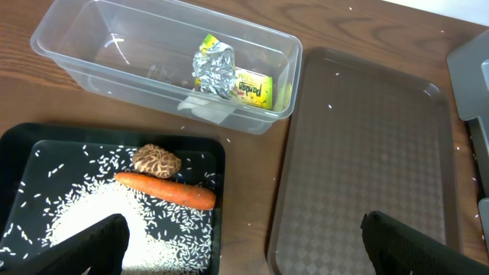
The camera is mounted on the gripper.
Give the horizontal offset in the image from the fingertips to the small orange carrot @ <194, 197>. 6.7 centimeters to the left
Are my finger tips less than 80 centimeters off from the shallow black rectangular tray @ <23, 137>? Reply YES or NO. YES
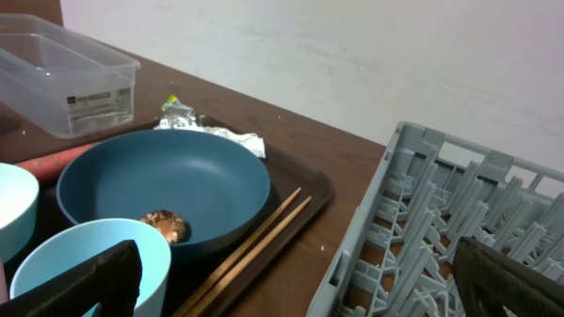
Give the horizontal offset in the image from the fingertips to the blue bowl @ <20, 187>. 25.2 centimeters to the left
